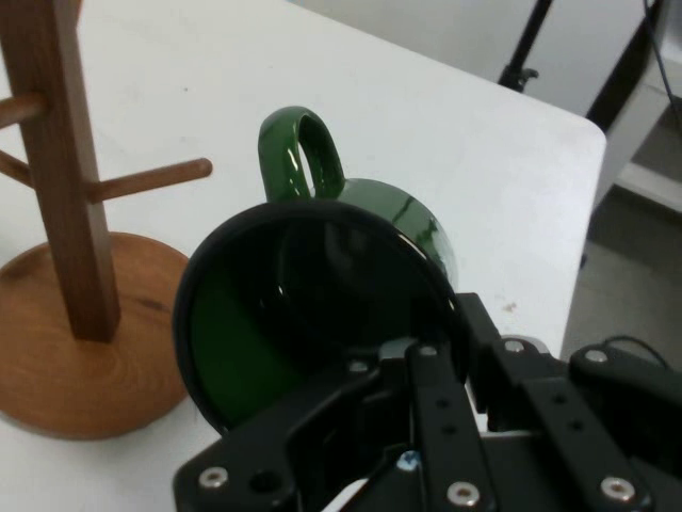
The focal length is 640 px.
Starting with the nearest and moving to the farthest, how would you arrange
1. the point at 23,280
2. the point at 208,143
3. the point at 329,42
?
the point at 23,280, the point at 208,143, the point at 329,42

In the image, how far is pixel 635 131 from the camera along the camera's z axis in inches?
41.56

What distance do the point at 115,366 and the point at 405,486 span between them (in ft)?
1.042

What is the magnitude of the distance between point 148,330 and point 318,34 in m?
0.390

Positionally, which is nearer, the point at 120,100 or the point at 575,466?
the point at 575,466

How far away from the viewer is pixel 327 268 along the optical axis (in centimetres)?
25.1

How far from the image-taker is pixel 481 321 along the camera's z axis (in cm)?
17.3

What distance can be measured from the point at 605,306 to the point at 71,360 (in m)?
1.330

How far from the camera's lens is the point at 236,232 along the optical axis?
18.3cm

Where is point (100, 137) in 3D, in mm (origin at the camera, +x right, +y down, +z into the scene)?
(-193, -95, 521)

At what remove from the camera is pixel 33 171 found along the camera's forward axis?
281 mm

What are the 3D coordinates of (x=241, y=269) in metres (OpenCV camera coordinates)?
(-0.035, 0.005, 0.226)

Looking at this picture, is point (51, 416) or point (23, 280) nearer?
point (51, 416)

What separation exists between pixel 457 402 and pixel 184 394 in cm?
29.5

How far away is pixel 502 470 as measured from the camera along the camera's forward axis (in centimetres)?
10.9

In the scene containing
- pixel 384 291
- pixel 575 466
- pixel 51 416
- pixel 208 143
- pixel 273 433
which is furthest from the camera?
pixel 208 143

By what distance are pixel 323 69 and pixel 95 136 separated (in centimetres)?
22.7

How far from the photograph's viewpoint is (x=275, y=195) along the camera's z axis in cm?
20.0

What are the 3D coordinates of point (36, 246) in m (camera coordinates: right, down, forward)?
(-0.195, -0.005, 0.416)

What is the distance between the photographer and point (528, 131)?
0.634 m

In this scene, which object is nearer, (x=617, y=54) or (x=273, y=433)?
(x=273, y=433)

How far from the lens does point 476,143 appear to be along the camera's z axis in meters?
0.607

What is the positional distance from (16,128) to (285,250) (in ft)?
1.193
